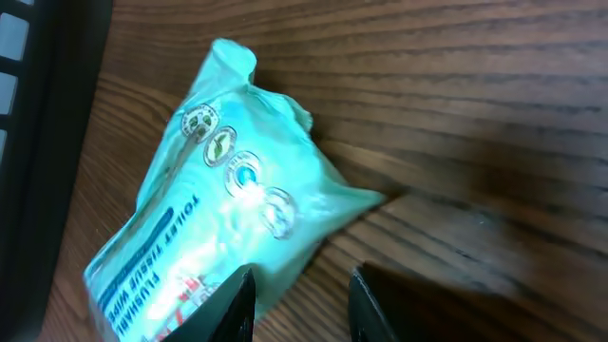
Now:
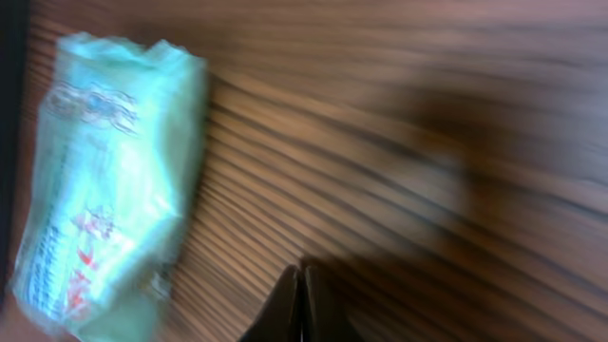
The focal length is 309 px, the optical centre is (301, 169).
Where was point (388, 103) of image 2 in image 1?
[387, 141]
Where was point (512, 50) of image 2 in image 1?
[488, 98]
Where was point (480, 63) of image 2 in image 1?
[462, 108]
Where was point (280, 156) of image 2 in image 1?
hidden
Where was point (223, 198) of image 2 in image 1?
hidden
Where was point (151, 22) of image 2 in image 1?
hidden
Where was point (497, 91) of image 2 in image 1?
[477, 131]
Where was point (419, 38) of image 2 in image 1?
[412, 88]
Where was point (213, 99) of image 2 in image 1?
hidden
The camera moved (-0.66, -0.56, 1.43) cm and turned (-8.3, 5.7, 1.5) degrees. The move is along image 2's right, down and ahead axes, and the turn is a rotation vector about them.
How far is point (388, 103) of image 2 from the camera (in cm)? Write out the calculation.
Same point in image 1: (387, 141)
Lens distortion: small
Corrected for the turn = (387, 141) rotated by (8.3, -5.7, -1.5) degrees = (355, 94)
Parallax in x = 355 − 388 = -33 px
Pixels from centre = 355 − 301 = 54 px
Depth = (focal length × move right − pixels from centre × move ahead) ÷ parallax = (309 × (-0.66) − 54 × 1.43) ÷ (-33) = (-203.94 − 77.22) ÷ (-33) = -281.16 ÷ (-33) = 8.5 cm
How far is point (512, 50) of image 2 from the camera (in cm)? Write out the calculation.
Same point in image 1: (488, 98)
Lens distortion: small
Corrected for the turn = (488, 98) rotated by (8.3, -5.7, -1.5) degrees = (453, 50)
Parallax in x = 453 − 512 = -59 px
Pixels from centre = 453 − 301 = 152 px
Depth = (focal length × move right − pixels from centre × move ahead) ÷ parallax = (309 × (-0.66) − 152 × 1.43) ÷ (-59) = (-203.94 − 217.36) ÷ (-59) = -421.3 ÷ (-59) = 7.1 cm
